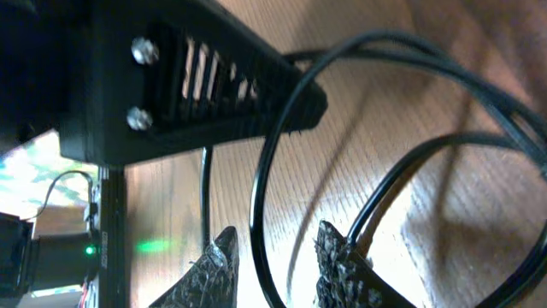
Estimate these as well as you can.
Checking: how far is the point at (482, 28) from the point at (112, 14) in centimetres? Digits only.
12.6

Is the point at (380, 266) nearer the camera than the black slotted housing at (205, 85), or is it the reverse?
black slotted housing at (205, 85)

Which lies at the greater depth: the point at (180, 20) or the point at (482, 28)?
point at (482, 28)

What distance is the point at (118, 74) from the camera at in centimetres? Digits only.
7.7

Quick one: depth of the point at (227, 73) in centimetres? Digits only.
8.9

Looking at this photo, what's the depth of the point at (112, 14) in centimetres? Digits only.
7.0

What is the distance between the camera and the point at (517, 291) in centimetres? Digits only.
8.5

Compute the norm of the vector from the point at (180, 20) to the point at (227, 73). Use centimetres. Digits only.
2.0

